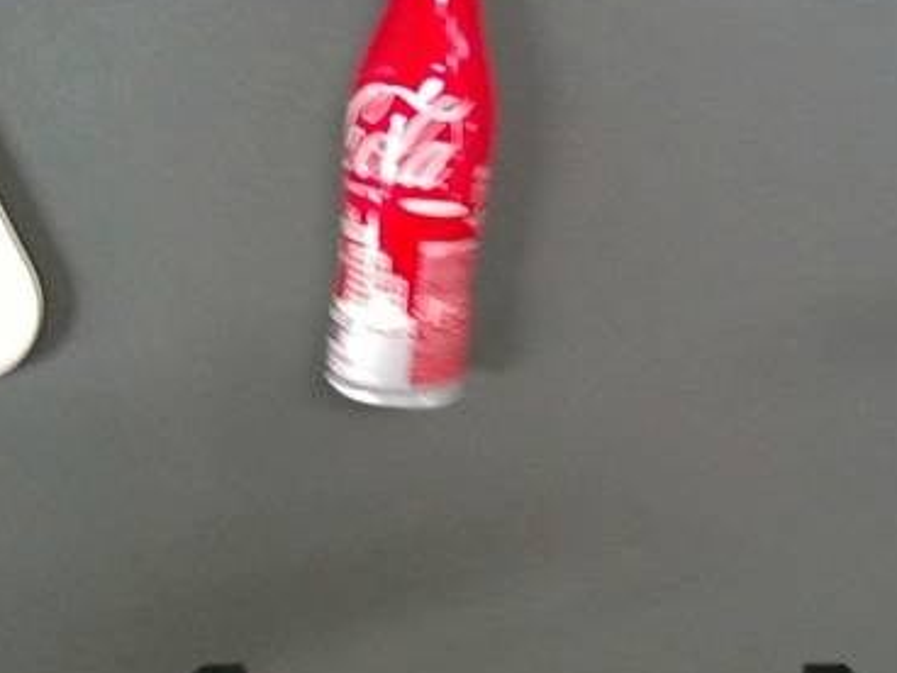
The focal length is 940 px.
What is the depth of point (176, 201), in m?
0.371
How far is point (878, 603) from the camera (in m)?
0.451
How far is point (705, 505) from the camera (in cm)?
42.8
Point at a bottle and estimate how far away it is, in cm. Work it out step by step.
Location: (420, 113)
Endpoints: (347, 130), (490, 143)
Apparent span = sqrt((490 - 347)^2 + (143 - 130)^2) = 144 px
True span: about 4.9 cm
Distance = focal length * true span / apparent span = 940 * 4.9 / 144 = 32.0 cm
